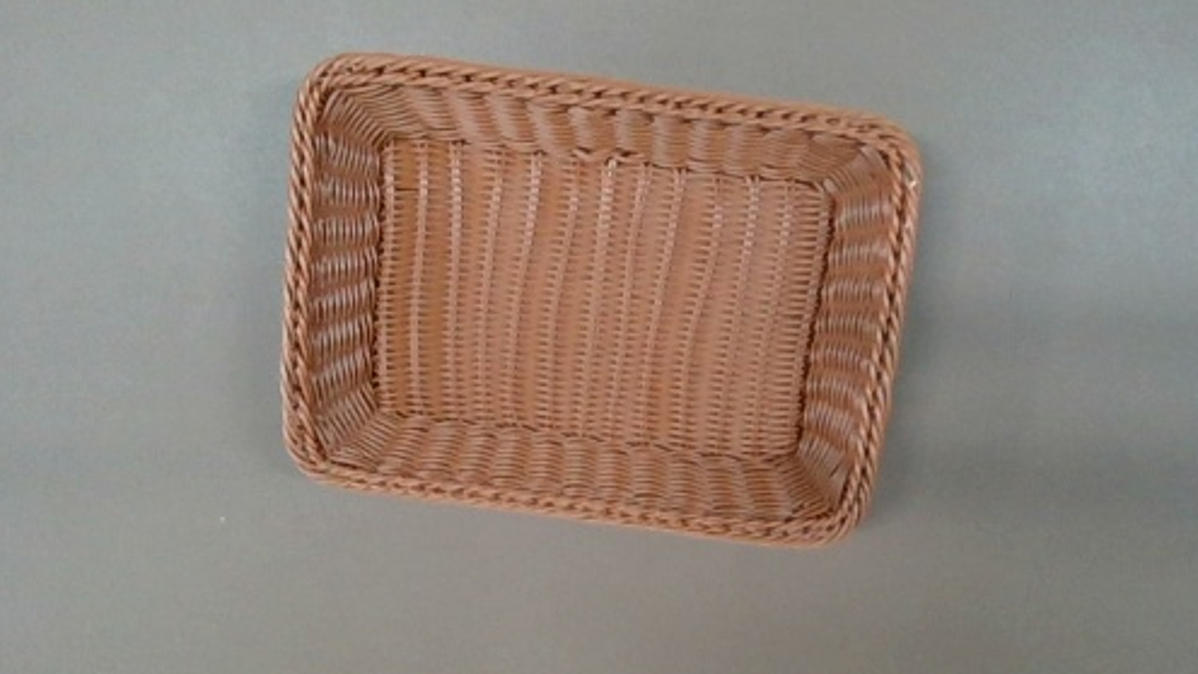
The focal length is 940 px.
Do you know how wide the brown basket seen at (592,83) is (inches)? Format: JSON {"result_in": 9.5}
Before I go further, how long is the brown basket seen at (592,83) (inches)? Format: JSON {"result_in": 13.5}
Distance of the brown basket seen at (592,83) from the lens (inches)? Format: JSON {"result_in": 19.7}
